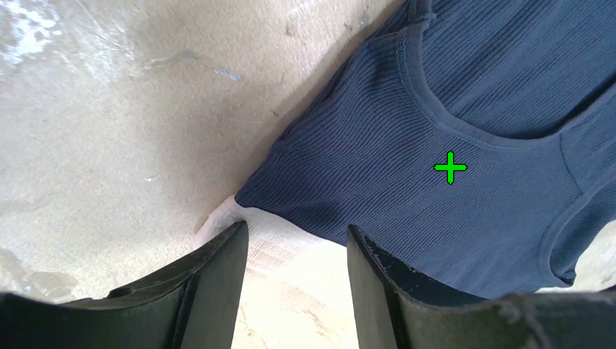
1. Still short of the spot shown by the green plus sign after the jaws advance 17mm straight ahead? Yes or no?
yes
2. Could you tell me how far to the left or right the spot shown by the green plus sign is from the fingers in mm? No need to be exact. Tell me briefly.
Roughly 80mm to the right.
